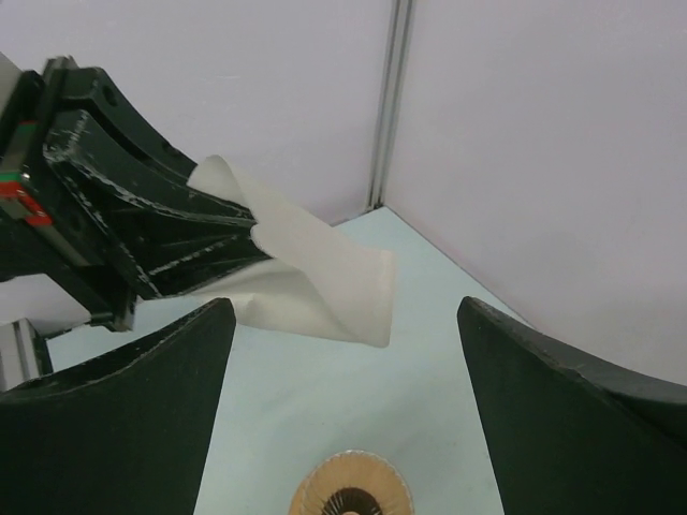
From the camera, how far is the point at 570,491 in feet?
0.254

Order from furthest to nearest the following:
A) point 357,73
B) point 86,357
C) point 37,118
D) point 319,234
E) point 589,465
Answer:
point 357,73, point 86,357, point 319,234, point 37,118, point 589,465

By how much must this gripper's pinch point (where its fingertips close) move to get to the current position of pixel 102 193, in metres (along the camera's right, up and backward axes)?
(-0.092, 0.042, -0.008)

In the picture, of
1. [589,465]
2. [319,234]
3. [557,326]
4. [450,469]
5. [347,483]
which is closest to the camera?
[589,465]

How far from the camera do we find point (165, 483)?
0.313ft

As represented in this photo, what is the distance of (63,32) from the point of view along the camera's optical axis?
50.7 cm

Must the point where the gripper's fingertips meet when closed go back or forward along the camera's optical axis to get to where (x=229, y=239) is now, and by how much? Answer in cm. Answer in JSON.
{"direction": "forward", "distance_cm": 5.4}

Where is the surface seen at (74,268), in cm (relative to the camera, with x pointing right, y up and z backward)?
(-11.2, -0.4, -16.9)

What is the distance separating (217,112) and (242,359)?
40.1 centimetres

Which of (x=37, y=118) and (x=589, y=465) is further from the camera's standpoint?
(x=37, y=118)

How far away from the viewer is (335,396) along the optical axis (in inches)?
24.74

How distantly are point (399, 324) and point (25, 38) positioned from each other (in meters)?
0.649

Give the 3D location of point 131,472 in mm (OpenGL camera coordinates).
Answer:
(-42, -41, -81)

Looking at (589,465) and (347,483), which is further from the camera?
(347,483)

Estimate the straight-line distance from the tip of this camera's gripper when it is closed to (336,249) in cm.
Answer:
6.5

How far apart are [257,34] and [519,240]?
54.2cm

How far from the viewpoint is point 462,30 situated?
67.2cm

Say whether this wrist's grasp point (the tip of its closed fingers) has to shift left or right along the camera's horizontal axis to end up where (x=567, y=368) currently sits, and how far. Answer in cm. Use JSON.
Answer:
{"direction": "right", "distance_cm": 4.5}

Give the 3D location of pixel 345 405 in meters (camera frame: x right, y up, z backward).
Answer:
(-0.005, -0.214, -0.619)

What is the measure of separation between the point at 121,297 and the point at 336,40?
66.8 centimetres

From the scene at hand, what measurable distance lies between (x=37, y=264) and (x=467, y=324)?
0.161m

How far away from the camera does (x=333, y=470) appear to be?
41.6 centimetres

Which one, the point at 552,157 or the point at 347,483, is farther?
the point at 552,157

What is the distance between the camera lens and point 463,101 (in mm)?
719

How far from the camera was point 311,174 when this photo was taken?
34.38 inches

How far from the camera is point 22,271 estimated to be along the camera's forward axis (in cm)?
16.7

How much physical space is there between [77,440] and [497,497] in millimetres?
599
